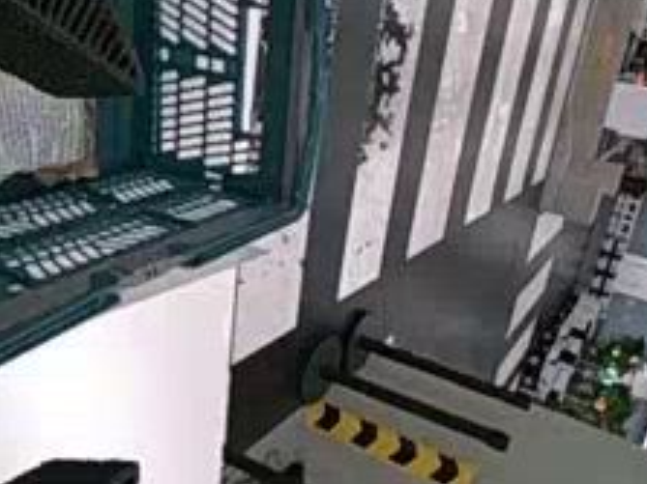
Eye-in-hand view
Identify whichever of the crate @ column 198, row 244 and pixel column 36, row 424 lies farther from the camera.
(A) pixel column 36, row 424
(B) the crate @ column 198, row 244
(A) pixel column 36, row 424
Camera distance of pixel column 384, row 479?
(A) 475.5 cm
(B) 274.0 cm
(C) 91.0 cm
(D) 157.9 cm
(B) 274.0 cm
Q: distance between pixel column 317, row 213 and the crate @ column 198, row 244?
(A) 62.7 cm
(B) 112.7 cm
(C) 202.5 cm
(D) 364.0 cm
(C) 202.5 cm
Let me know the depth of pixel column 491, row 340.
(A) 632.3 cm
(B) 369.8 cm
(A) 632.3 cm
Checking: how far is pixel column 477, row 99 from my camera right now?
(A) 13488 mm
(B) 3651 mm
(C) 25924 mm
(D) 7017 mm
(B) 3651 mm
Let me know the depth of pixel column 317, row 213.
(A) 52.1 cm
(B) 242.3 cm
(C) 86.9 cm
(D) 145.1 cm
(B) 242.3 cm
